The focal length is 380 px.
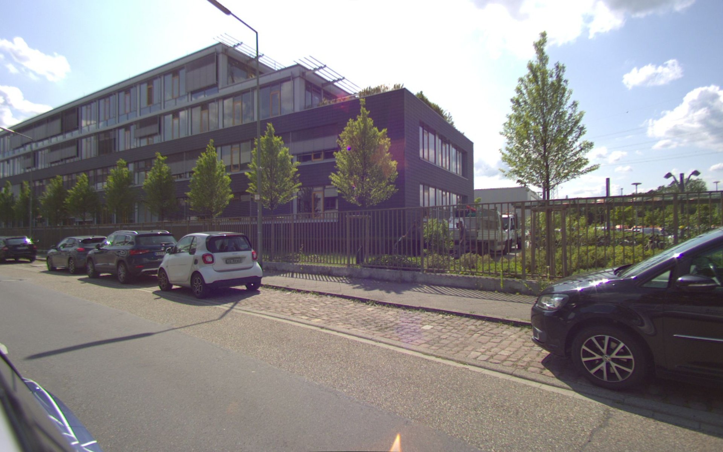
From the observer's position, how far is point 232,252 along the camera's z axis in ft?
30.1

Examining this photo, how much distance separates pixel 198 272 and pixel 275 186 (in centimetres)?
693

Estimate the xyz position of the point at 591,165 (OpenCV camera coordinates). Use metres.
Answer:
(5.66, -1.38, 9.03)

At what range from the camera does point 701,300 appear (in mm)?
3156

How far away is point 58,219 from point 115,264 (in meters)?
24.4

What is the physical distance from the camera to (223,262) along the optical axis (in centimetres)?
892

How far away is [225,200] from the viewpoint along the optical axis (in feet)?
63.2

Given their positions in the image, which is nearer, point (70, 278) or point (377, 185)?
point (377, 185)

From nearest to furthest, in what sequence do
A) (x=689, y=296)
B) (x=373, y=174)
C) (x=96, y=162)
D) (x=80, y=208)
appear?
(x=689, y=296), (x=373, y=174), (x=80, y=208), (x=96, y=162)

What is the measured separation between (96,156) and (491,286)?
151 ft

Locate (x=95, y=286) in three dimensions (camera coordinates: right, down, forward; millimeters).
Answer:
(-7814, 1798, 11254)

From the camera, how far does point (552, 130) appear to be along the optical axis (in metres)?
9.08

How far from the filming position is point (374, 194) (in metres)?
13.2

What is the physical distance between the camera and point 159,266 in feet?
32.8

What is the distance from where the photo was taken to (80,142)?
43.0 m

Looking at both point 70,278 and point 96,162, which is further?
point 96,162

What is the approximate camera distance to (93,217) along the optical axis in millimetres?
27595

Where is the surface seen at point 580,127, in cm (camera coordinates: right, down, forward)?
(524, -219, 875)

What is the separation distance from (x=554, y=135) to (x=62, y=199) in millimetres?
34984

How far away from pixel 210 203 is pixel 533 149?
1490 cm

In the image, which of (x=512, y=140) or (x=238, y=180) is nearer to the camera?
(x=512, y=140)

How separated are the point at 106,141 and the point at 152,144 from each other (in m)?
8.90

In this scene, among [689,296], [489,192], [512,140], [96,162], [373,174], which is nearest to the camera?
[689,296]
